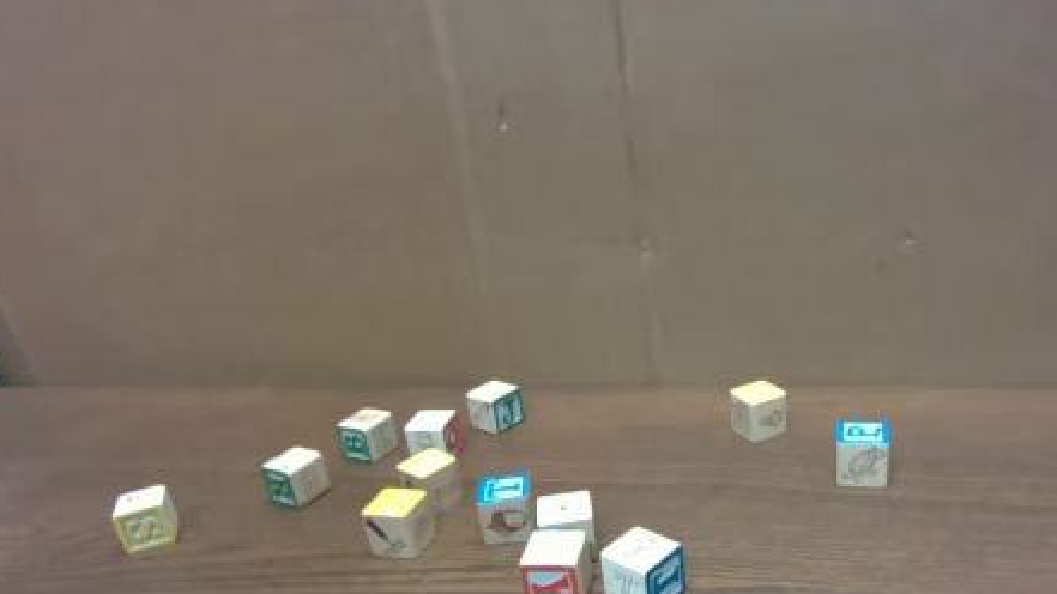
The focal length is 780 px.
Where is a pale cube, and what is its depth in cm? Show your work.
Location: (643, 554)
Edge pixels: (603, 551), (684, 591)
Span in pixels = √((684 − 603)² + (591 − 551)²) = 90 px
Physical span ≈ 4.7 cm
Distance = focal length × physical span / span in pixels = 780 × 4.7 / 90 = 40.7 cm
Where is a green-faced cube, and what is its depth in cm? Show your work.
Location: (298, 482)
Edge pixels: (266, 488), (325, 468)
Span in pixels = √((325 − 266)² + (488 − 468)²) = 62 px
Physical span ≈ 4.3 cm
Distance = focal length × physical span / span in pixels = 780 × 4.3 / 62 = 54.1 cm
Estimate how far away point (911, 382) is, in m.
0.594
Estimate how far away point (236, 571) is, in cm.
47.6
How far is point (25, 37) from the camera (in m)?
0.708
